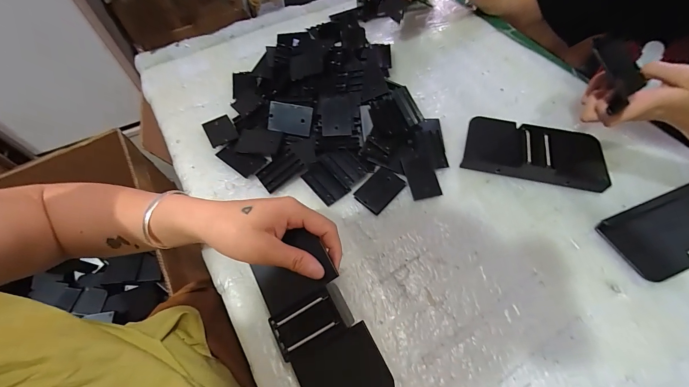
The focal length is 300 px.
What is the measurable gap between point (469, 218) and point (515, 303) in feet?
0.31

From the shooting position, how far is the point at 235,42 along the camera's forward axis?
0.50 metres

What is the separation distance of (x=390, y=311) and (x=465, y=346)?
7.5 centimetres

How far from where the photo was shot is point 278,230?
10.26 inches

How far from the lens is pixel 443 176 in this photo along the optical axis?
0.37 metres

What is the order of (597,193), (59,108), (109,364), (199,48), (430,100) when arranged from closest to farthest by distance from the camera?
(109,364)
(597,193)
(430,100)
(199,48)
(59,108)

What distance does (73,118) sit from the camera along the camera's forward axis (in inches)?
48.79

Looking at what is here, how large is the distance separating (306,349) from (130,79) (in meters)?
1.41

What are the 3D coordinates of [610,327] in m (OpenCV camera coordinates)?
(0.252, 0.127, 0.288)

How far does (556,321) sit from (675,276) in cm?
13.8

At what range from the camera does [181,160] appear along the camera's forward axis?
0.39m

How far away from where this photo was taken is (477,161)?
0.37m

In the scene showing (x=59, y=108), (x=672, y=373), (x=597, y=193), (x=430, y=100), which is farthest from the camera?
(x=59, y=108)

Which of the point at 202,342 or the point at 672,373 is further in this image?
the point at 202,342

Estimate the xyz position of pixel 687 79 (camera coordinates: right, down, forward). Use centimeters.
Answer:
(33.0, -11.0, 29.3)

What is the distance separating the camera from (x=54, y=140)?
1228mm

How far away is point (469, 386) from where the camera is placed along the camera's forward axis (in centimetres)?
26.7

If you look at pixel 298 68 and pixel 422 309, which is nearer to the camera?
pixel 422 309

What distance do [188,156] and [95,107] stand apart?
1.23 m

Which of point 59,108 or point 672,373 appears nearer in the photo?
point 672,373

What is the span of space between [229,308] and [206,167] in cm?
17.3

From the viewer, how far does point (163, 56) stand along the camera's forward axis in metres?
0.49

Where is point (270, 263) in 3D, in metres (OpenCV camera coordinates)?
(-0.063, 0.059, 0.258)
